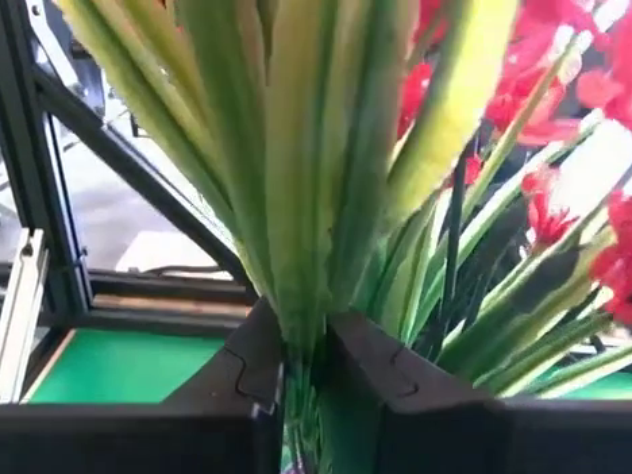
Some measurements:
What's the z-distance of the red flowers seen at (299, 304) from the camera in m? Round it. approx. 0.09 m
